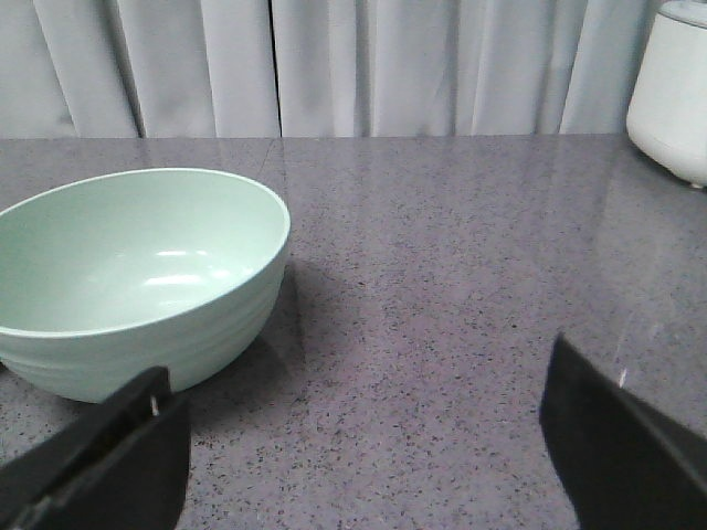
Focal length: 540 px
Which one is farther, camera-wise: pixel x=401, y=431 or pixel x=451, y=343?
pixel x=451, y=343

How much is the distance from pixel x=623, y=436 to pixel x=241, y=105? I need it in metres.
around 0.722 meters

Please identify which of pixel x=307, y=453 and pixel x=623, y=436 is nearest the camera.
pixel x=623, y=436

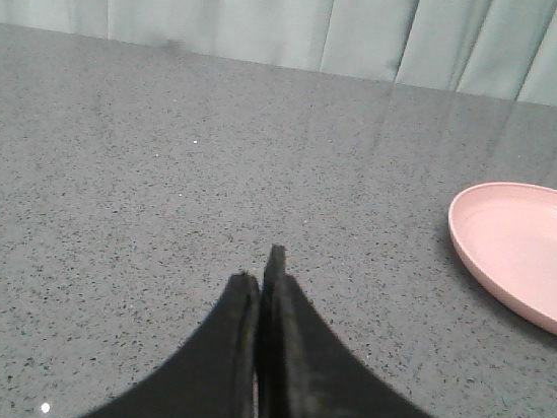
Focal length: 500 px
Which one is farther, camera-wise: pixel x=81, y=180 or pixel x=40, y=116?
pixel x=40, y=116

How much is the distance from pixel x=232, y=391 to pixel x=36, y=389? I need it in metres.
around 0.240 meters

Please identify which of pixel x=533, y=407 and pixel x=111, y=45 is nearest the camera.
pixel x=533, y=407

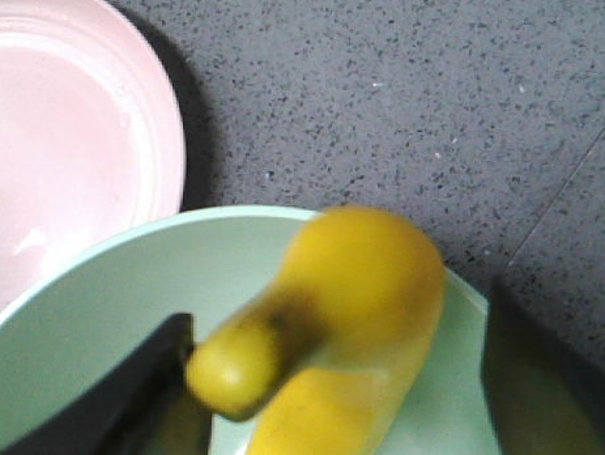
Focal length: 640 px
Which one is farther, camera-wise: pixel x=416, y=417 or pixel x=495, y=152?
pixel x=495, y=152

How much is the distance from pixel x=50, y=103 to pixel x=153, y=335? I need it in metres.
around 0.232 meters

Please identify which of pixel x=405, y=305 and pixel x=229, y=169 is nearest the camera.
pixel x=405, y=305

